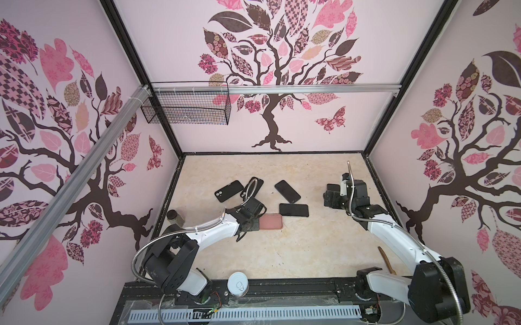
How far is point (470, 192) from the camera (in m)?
0.655
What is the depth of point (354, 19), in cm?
75.2
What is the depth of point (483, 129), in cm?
61.3
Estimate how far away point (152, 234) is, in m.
0.951
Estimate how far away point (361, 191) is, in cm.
65.8
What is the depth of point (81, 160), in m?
0.595
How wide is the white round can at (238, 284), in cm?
7.8
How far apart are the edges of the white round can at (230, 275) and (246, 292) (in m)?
0.082
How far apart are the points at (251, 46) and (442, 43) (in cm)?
74.8
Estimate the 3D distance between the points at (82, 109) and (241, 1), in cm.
64.2
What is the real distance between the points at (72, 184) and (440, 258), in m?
0.942
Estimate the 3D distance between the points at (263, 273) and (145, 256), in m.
0.493
